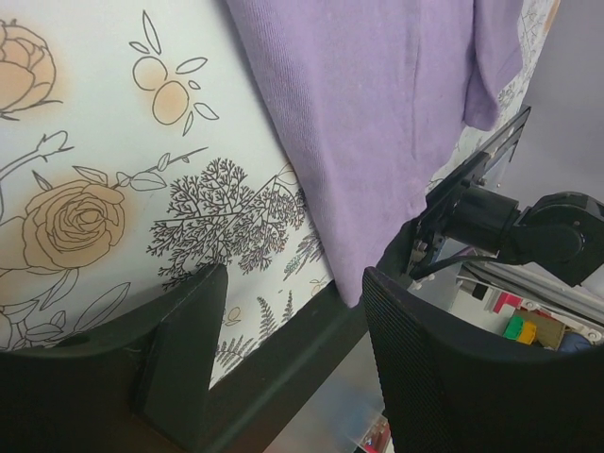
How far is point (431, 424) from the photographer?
0.07 metres

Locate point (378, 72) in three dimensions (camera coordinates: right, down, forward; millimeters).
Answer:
(41, -78, 181)

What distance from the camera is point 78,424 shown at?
0.06 m

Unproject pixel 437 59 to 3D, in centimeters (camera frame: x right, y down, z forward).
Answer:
(9.1, -10.8, 23.4)

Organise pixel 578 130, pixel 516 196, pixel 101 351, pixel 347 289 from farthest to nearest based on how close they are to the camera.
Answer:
pixel 516 196
pixel 578 130
pixel 347 289
pixel 101 351

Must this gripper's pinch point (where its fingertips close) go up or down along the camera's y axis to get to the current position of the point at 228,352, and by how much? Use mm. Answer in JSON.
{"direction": "down", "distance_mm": 43}

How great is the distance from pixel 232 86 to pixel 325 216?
8.6cm

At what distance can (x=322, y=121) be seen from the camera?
151mm

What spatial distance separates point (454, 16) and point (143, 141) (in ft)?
0.71

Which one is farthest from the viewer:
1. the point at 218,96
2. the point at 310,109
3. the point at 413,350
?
the point at 310,109

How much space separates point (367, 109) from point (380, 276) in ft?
0.32

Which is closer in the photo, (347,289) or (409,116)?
(409,116)

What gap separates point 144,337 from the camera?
78mm

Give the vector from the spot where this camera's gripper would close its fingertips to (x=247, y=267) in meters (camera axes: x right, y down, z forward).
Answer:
(-0.020, -0.001, 0.018)

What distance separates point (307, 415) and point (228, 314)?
0.20 metres

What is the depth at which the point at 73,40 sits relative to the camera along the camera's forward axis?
0.08m

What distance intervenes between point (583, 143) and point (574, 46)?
14.1cm

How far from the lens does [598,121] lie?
0.52 meters

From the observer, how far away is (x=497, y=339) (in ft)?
0.26

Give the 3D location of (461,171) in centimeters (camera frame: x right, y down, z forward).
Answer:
(18.3, -6.4, 40.2)

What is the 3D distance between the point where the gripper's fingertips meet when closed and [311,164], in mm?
48

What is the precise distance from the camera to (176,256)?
13.1 centimetres

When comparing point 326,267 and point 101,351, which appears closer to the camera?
point 101,351

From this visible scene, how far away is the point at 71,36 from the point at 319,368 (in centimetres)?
27.8

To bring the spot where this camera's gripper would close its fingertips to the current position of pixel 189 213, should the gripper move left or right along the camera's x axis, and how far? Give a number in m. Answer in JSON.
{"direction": "left", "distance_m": 0.035}

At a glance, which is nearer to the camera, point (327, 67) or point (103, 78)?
point (103, 78)

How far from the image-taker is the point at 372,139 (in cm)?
20.3
